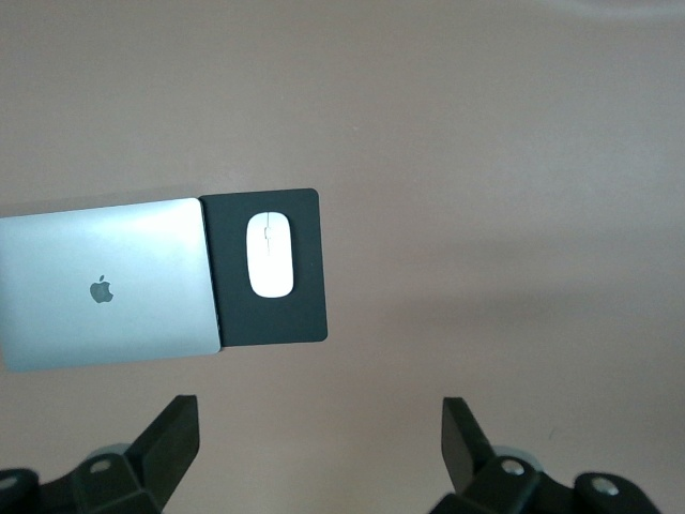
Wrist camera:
Looking at the gripper camera image, is the mouse narrower than 10 cm?
=> yes
the spot where the laptop at (105,284) is: what camera-relative move (left/right, up/down, forward/back) gets the mouse at (268,238) there? Answer in centimeters. Round it. Use signs: + is right and down and forward.
=> -22, 6, 1
